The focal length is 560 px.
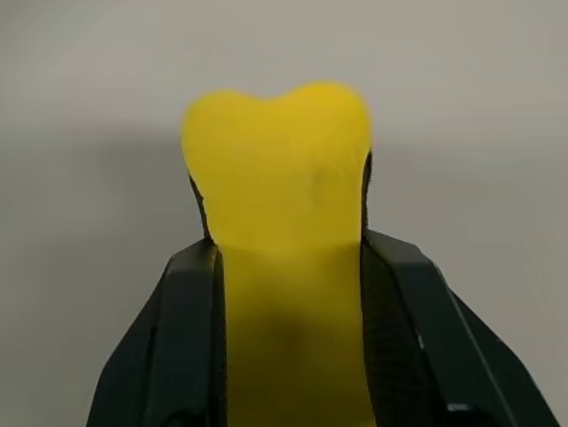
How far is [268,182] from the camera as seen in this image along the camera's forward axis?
0.096 m

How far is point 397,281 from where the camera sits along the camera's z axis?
0.078 meters

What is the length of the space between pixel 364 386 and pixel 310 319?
14 mm

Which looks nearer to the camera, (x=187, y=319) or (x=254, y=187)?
(x=187, y=319)

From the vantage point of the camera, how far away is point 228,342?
0.090m

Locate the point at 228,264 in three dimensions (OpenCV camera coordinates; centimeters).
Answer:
(-0.9, 0.8, 9.3)

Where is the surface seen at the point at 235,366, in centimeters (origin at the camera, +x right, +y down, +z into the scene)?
(-0.8, 2.5, 9.0)

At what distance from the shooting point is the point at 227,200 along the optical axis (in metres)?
0.095

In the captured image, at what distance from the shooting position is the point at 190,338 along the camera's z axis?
0.067m

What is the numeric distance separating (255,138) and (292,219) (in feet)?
0.050

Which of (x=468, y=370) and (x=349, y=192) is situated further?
(x=349, y=192)

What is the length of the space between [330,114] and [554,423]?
0.191ft

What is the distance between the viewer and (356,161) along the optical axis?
9.9 cm

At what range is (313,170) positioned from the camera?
9.7 cm

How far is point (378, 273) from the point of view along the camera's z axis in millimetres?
85

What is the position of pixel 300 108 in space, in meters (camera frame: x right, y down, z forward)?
(0.003, -0.019, 0.099)

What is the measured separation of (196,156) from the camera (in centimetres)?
9.5

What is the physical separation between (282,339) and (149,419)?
36 mm

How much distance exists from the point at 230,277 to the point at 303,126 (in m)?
0.029
